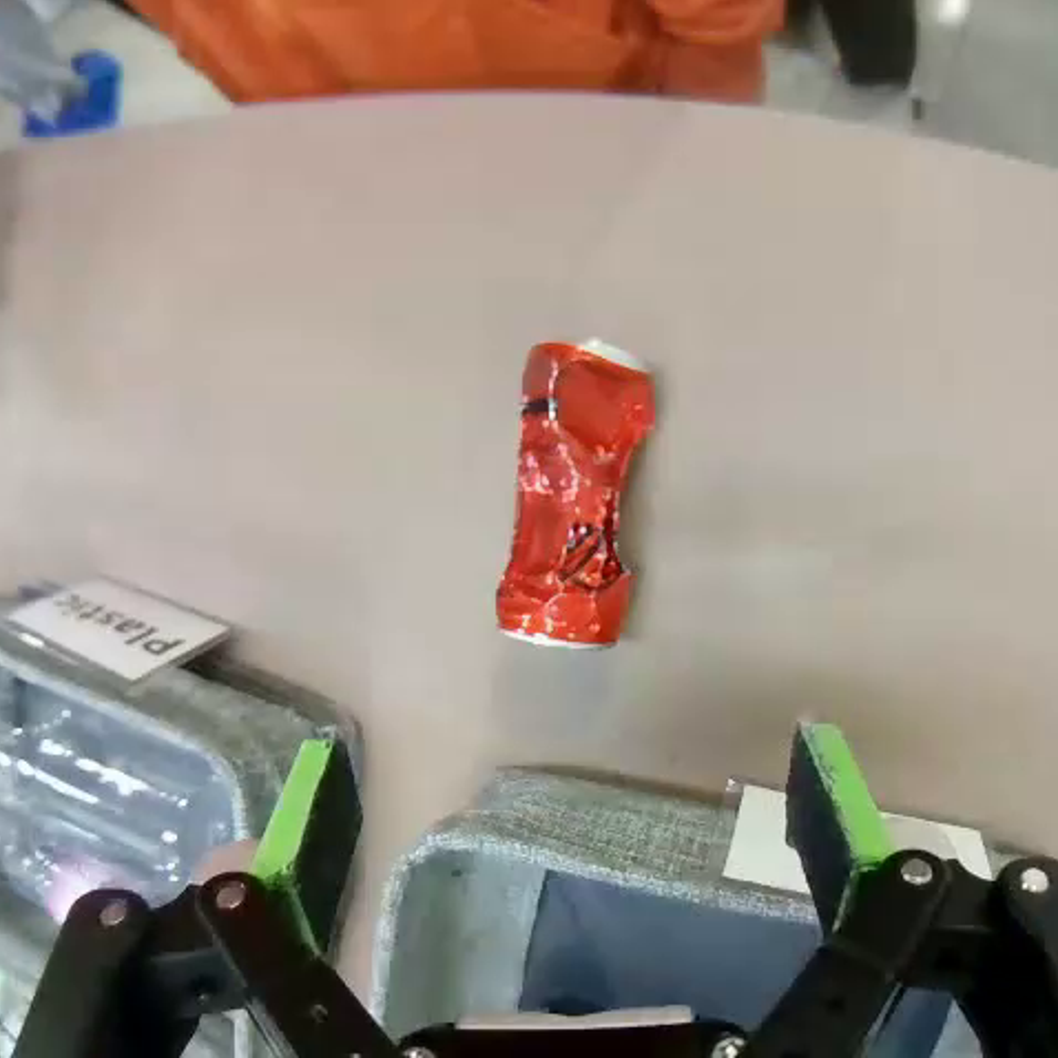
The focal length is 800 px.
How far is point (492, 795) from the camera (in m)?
0.319
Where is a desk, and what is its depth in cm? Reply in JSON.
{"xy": [992, 439], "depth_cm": 30.9}
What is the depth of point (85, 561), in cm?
44.3
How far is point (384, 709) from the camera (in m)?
0.381
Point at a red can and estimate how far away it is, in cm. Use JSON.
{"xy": [576, 494], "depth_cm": 31.8}
